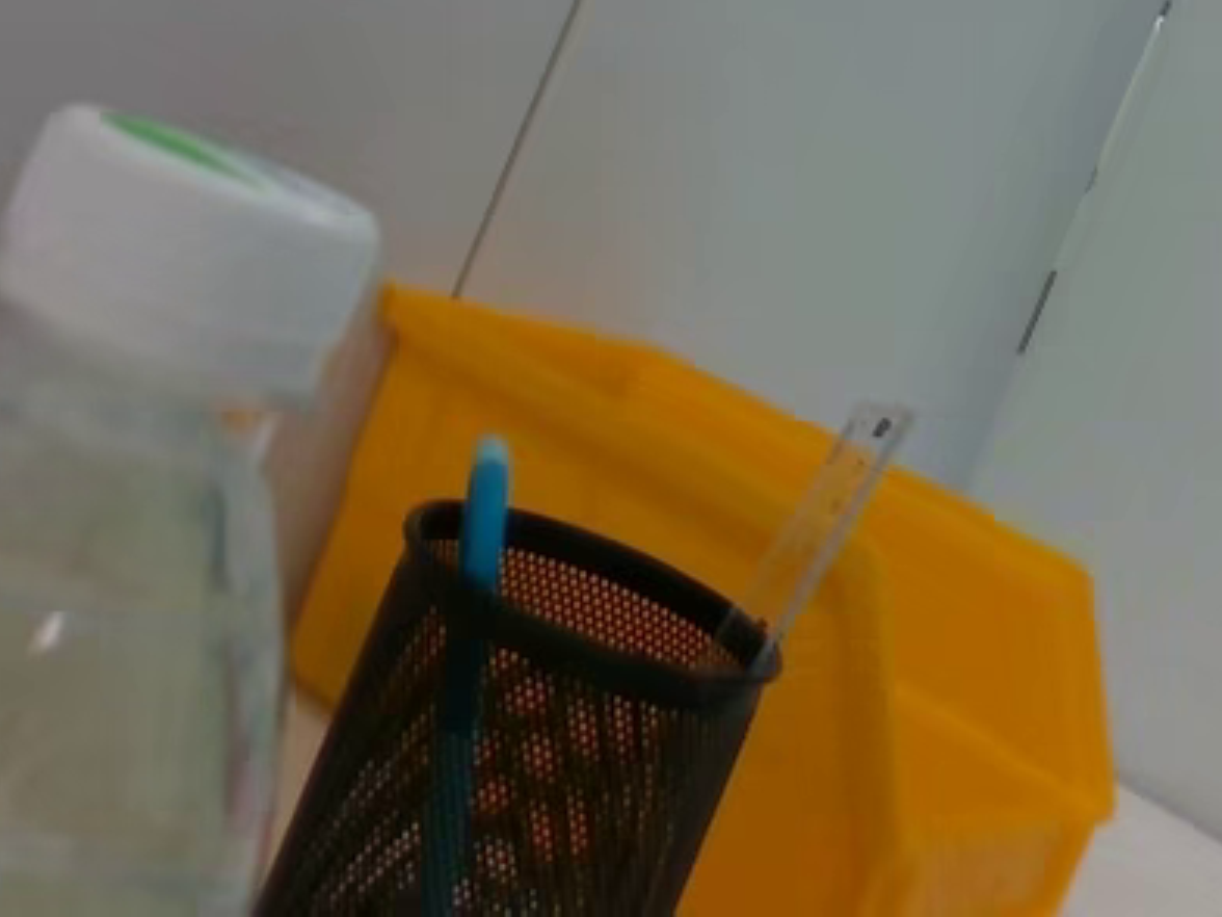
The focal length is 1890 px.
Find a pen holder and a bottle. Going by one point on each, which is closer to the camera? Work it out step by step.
Pen holder: at (550, 747), depth ≈ 34.8 cm
Bottle: at (63, 609), depth ≈ 16.3 cm
Compare the depths: 16.3 < 34.8
Closer to the camera: bottle
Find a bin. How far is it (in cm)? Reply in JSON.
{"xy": [964, 734], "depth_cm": 56.6}
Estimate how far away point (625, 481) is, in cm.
49.9
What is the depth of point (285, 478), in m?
0.549
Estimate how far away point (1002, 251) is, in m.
0.879
